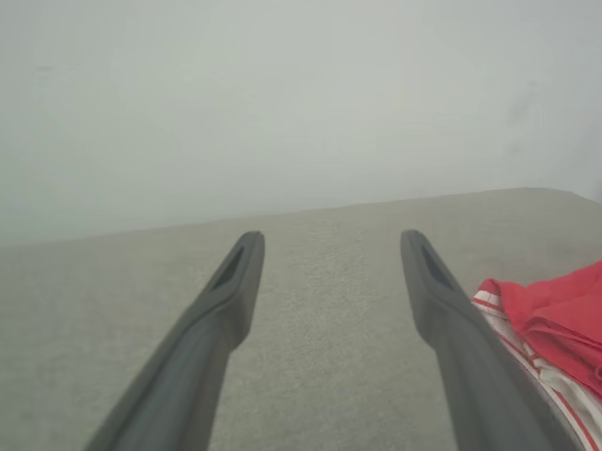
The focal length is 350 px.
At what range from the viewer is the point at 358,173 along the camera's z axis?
2.133 feet

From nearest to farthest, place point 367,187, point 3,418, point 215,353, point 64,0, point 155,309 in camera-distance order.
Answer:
point 215,353 < point 3,418 < point 155,309 < point 64,0 < point 367,187

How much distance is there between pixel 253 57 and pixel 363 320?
417 mm

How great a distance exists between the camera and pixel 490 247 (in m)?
0.377

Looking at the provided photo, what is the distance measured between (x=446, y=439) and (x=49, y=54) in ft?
1.906

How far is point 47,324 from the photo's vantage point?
0.279m

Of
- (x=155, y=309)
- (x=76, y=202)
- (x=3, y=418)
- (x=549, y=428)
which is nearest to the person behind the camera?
(x=549, y=428)

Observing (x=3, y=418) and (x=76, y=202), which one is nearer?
(x=3, y=418)

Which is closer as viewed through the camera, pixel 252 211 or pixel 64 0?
pixel 64 0

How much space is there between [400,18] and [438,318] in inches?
23.73

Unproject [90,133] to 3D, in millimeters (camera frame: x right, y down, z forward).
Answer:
(-287, -127, 504)

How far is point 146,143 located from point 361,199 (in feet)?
1.246

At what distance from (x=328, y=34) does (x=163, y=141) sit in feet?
0.976

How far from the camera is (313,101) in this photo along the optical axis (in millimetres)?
565

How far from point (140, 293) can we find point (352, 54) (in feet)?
1.524

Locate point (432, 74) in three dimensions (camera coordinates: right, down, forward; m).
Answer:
(0.239, -0.277, 0.599)

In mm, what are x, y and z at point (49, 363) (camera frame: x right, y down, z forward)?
(-165, 91, 246)

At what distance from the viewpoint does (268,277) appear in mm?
325

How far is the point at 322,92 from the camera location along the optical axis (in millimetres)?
562

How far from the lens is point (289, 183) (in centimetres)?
62.1

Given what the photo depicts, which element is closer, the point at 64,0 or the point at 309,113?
the point at 64,0

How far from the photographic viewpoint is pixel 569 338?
225mm

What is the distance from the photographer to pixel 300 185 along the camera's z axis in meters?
0.628
